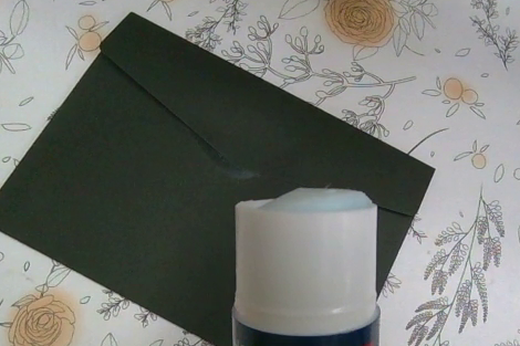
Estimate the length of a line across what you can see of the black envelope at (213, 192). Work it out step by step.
Actual span: about 12.4 cm
Endpoints: (151, 310), (270, 84)
Span in pixels = sqrt((270 - 151)^2 + (310 - 84)^2) = 255 px
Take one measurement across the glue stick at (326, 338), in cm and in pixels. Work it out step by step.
Actual span: about 2.3 cm
Endpoints: (234, 338), (377, 338)
Span in pixels = 377 - 234 = 143 px
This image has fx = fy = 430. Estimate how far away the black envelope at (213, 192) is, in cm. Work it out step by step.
Distance from the camera = focal length * actual span / span in pixels = 430 * 12.4 / 255 = 20.9 cm
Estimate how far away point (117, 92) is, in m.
0.209
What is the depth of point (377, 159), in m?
0.217
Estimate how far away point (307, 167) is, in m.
0.211
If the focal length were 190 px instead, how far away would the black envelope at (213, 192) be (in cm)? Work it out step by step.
Distance from the camera = focal length * actual span / span in pixels = 190 * 12.4 / 255 = 9.2 cm
